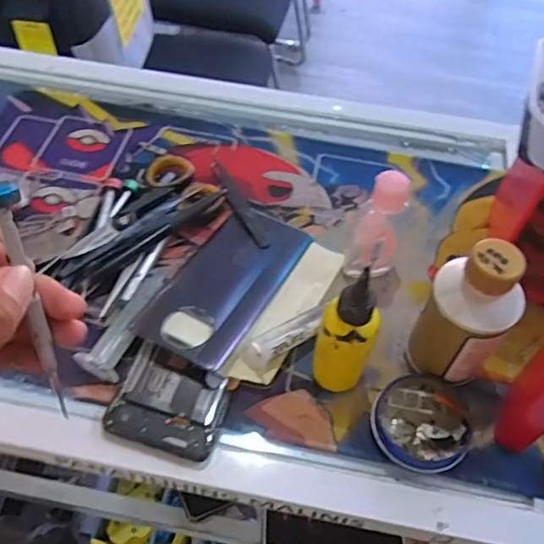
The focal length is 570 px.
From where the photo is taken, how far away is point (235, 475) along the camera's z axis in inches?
14.61

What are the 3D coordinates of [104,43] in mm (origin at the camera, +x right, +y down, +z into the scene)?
(-254, -346, 864)

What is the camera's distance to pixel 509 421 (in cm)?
39.7

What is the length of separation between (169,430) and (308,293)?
0.493 ft

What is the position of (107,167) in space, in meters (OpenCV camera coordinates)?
(-0.149, -0.095, 0.517)

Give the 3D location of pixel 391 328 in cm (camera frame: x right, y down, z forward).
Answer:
(9.1, 4.3, 43.3)

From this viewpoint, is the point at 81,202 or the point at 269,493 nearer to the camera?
the point at 269,493

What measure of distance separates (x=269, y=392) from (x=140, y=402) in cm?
8.9

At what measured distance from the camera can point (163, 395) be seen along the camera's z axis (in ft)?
1.256

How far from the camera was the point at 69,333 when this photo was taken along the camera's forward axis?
0.276m

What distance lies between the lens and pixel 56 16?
2.592 feet

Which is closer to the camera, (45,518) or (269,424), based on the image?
(269,424)

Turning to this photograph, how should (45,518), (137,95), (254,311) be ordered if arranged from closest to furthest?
(254,311) < (137,95) < (45,518)

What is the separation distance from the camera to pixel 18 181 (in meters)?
0.498

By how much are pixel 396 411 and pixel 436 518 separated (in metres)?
0.070

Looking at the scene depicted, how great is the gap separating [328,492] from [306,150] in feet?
1.009

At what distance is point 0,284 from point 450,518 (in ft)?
0.980

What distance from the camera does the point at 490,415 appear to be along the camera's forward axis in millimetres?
402

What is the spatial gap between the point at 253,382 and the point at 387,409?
0.093 metres

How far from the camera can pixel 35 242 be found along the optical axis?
45.6cm

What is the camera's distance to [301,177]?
0.519 metres

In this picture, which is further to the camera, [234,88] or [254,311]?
[234,88]

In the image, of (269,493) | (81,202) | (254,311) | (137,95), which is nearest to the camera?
(269,493)
